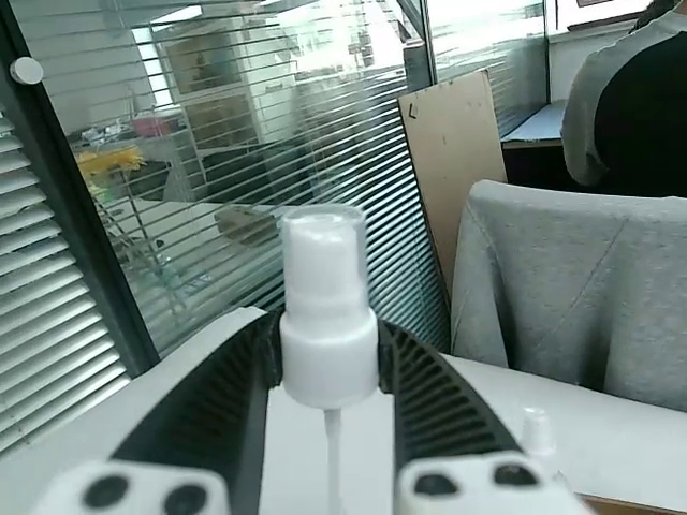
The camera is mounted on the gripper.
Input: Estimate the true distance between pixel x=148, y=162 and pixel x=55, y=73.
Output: roughly 16.5cm
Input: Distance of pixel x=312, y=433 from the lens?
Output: The camera is 55.3cm from pixel x=312, y=433.
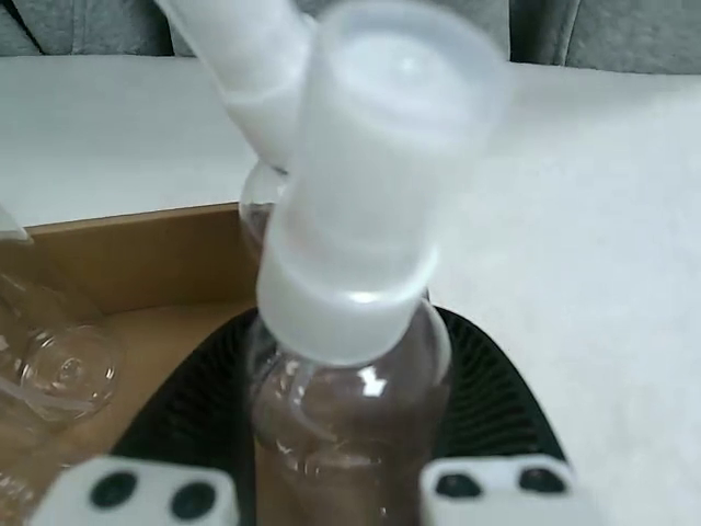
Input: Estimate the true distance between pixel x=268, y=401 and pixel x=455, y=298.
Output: roughly 12.4cm
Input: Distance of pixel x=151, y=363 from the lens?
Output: The camera is 19.3cm from pixel x=151, y=363.
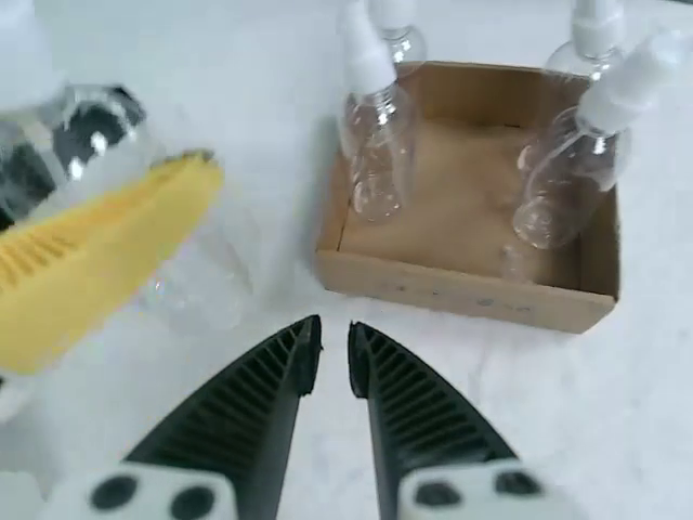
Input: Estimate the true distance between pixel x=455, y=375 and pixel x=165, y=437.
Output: roughly 22.2cm
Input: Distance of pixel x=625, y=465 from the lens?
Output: The camera is 25.9cm from pixel x=625, y=465.
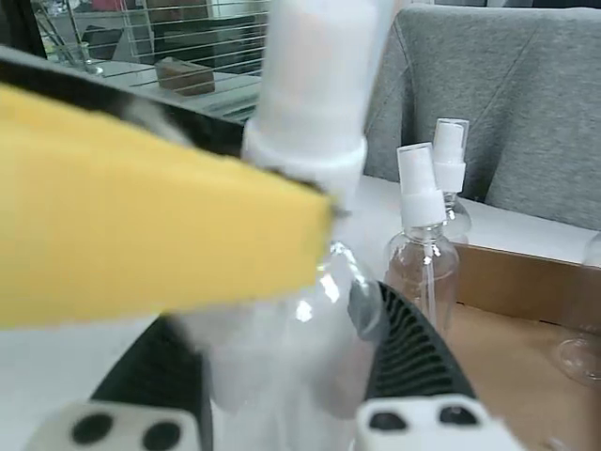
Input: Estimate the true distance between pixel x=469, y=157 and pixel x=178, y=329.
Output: roughly 47.1cm
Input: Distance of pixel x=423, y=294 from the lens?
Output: The camera is 23.9cm from pixel x=423, y=294.
